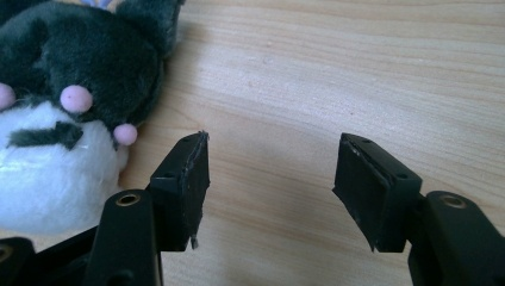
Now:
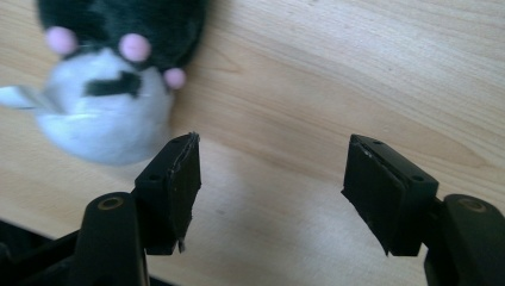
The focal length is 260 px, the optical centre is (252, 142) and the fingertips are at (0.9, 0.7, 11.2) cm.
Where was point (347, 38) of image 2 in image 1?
[304, 89]
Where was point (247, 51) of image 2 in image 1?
[206, 109]
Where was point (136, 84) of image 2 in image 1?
[73, 136]
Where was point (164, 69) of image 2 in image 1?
[114, 125]
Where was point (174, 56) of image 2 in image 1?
[124, 110]
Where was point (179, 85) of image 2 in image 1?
[129, 140]
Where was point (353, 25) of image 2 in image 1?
[307, 77]
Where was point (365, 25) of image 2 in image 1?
[319, 76]
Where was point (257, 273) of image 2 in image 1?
out of view
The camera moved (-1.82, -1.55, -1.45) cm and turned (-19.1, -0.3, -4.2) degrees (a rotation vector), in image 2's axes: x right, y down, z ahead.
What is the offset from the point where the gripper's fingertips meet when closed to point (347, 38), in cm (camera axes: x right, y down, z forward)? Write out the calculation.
Match in image 1: (304, 89)
Lens distortion: small
Corrected for the turn = (304, 89) rotated by (19.1, 0.3, 4.2) degrees = (320, -7)
Disparity in y = -7 - 38 = -45 px
Pixels from centre = -7 - 142 = -149 px
Depth = (focal length × move down - pixels from centre × move ahead) / disparity = (260 × (-1.55) - (-149) × (-1.45)) / (-45) = (-403 - 216.05) / (-45) = -619.05 / (-45) = 13.8 cm
Right of the camera = (x - centre x) × depth / focal length = (347 - 252) × 13.8 / 260 = 5.0 cm
Down from the camera = (y - centre y) × depth / focal length = (38 - 142) × 13.8 / 260 = -5.5 cm
Offset = (right, down, depth) - fingertips = (5.0, -5.5, 13.8) - (0.9, 0.7, 11.2) = (4.1, -6.2, 2.6) cm
Is that point where the fingertips would close? no
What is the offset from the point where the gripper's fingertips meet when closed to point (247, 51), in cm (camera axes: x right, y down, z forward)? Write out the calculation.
Match in image 1: (206, 109)
Lens distortion: small
Corrected for the turn = (206, 109) rotated by (19.1, 0.3, 4.2) degrees = (209, 10)
Disparity in y = 10 - 51 = -41 px
Pixels from centre = 10 - 142 = -132 px
Depth = (focal length × move down - pixels from centre × move ahead) / disparity = (260 × (-1.55) - (-132) × (-1.45)) / (-41) = (-403 - 191.4) / (-41) = -594.4 / (-41) = 14.5 cm
Right of the camera = (x - centre x) × depth / focal length = (247 - 252) × 14.5 / 260 = -0.3 cm
Down from the camera = (y - centre y) × depth / focal length = (51 - 142) × 14.5 / 260 = -5.1 cm
Offset = (right, down, depth) - fingertips = (-0.3, -5.1, 14.5) - (0.9, 0.7, 11.2) = (-1.2, -5.8, 3.3) cm
Is that point where the fingertips would close? no
